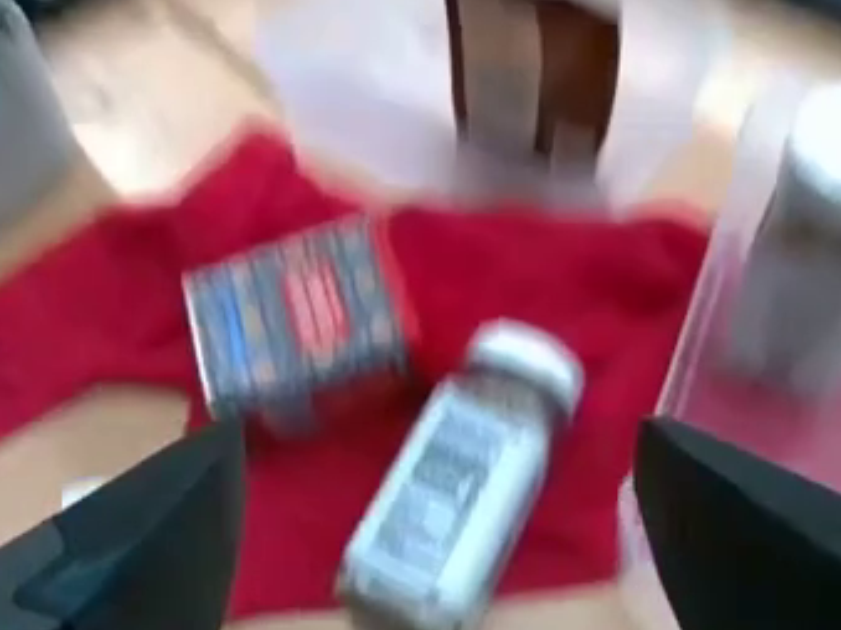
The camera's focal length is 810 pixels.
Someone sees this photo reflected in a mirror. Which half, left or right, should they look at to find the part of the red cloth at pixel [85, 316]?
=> right
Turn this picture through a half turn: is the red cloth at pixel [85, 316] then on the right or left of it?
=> right
